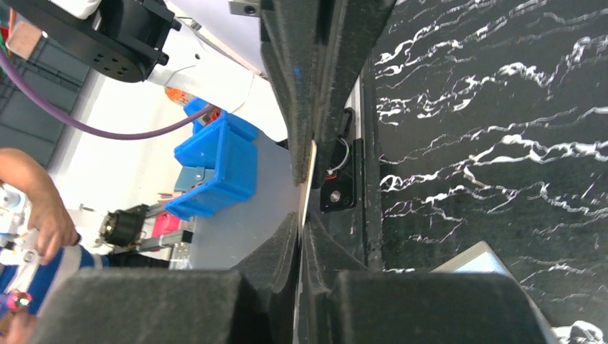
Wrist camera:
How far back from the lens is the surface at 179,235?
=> The camera is 32.6 inches from the surface at 179,235.
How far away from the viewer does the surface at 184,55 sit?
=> About 13.8 inches from the camera.
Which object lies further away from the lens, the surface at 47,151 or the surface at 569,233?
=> The more distant is the surface at 47,151.
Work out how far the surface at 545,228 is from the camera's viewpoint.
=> Depth: 13.2 inches.
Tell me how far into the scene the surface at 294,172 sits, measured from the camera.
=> About 5.2 inches from the camera.
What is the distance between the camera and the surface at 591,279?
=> About 11.8 inches from the camera.
